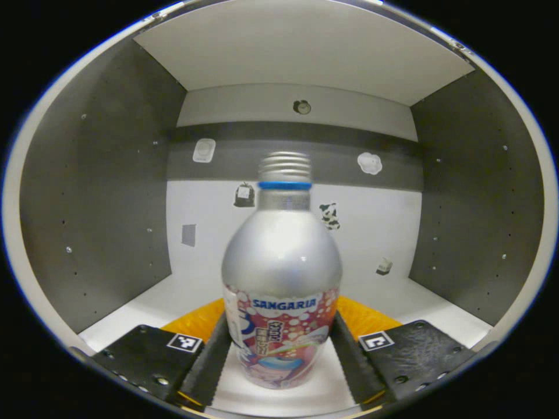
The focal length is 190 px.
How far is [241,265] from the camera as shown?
8.0 cm

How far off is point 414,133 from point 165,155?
0.471 metres

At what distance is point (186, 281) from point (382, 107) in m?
0.521

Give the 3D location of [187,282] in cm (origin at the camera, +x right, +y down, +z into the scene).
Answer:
(-16.1, 14.4, 27.4)

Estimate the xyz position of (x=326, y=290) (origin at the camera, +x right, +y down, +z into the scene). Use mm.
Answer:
(22, 43, 79)

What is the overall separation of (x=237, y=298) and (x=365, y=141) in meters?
0.314

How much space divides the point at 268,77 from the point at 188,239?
356mm

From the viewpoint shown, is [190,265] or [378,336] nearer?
[378,336]

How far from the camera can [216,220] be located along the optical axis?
28.1 centimetres

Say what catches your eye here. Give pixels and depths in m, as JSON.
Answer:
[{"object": "bottle", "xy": [282, 273], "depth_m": 0.074}, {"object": "white shelf", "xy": [423, 302], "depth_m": 0.193}]

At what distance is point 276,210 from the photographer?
0.091 m

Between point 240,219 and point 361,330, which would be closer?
point 361,330

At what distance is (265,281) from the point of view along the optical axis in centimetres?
7.4

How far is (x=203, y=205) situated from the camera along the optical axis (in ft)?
0.915

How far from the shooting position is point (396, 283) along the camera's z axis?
10.96 inches

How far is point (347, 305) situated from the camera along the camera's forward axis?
108mm

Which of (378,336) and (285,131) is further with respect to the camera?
(285,131)

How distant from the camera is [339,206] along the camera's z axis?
0.280 metres
